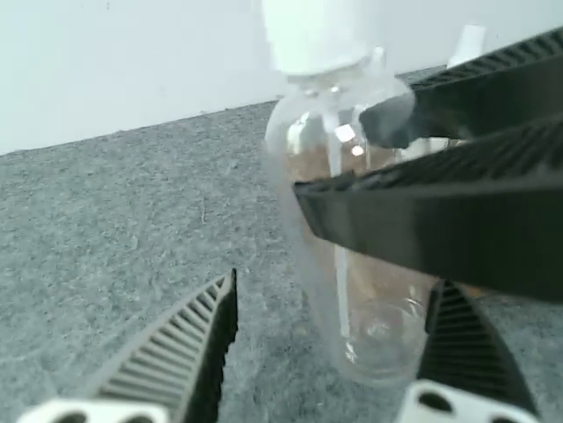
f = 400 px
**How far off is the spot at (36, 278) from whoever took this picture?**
10.7 in.

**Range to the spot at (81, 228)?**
11.8 in.

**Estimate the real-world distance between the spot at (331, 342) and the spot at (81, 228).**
8.0 in.

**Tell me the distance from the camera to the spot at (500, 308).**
9.6 in.

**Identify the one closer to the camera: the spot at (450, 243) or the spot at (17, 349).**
The spot at (450, 243).

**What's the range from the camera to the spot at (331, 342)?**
9.2 in.

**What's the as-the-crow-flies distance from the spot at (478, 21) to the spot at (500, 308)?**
15.4 in.

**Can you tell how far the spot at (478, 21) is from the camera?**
19.1 in.

